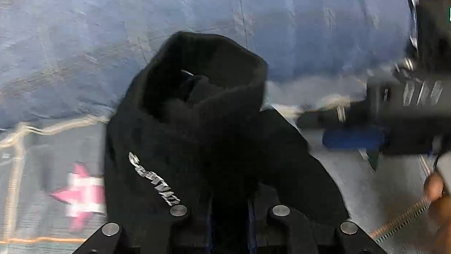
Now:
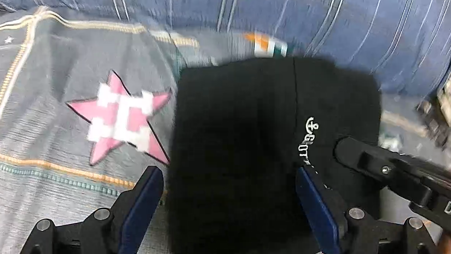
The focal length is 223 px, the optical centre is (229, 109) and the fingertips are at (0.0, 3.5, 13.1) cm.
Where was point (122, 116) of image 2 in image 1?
[88, 194]
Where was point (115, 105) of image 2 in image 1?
[82, 187]
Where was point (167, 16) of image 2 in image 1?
[110, 100]
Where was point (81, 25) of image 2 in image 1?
[53, 131]
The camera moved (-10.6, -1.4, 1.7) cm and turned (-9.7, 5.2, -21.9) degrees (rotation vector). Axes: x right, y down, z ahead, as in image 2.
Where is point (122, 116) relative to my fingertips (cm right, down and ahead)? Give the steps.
In image 1: (88, 194)
Lens distortion: too large to triangulate
Estimated depth ≈ 18.6 cm
Right of the camera ≈ -9.7 cm
Down from the camera ≈ 0.7 cm
From the fingertips = (right, down, depth) − fingertips = (-9.7, 0.7, 18.6) − (0.0, 3.5, 13.1) = (-9.7, -2.8, 5.5) cm
Between the fingers? no
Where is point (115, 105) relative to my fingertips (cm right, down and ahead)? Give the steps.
In image 1: (82, 187)
Lens distortion: too large to triangulate
Estimated depth ≈ 18.9 cm
Right of the camera ≈ -10.7 cm
Down from the camera ≈ -0.4 cm
From the fingertips = (right, down, depth) − fingertips = (-10.7, -0.4, 18.9) − (0.0, 3.5, 13.1) = (-10.7, -3.9, 5.8) cm
Between the fingers? no
